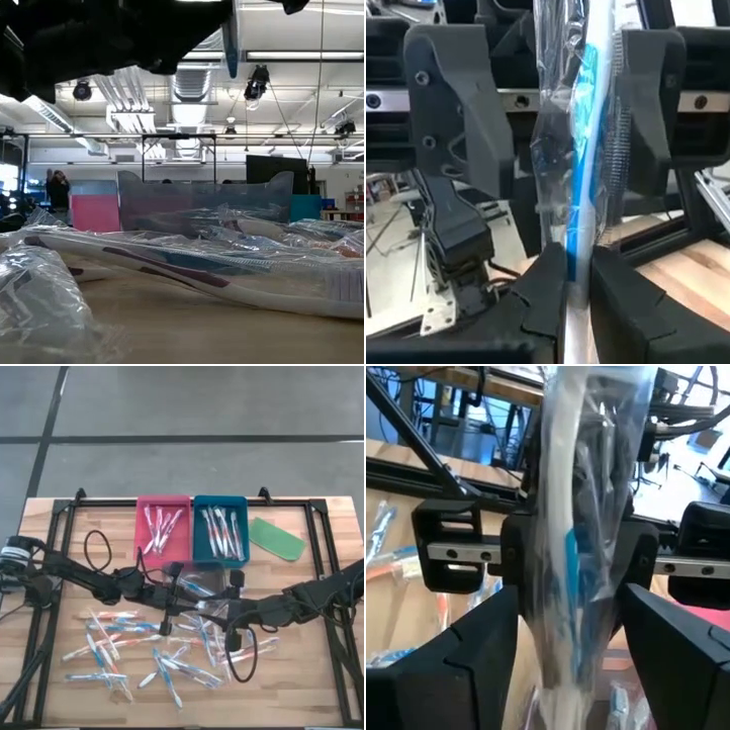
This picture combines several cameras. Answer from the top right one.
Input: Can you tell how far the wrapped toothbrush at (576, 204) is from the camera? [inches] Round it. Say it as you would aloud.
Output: Four inches
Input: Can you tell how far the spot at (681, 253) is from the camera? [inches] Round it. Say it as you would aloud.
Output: Twenty-two inches
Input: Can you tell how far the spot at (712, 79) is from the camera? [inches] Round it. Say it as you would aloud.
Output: Seven inches
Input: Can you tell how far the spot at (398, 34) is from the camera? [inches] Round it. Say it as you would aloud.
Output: Six inches
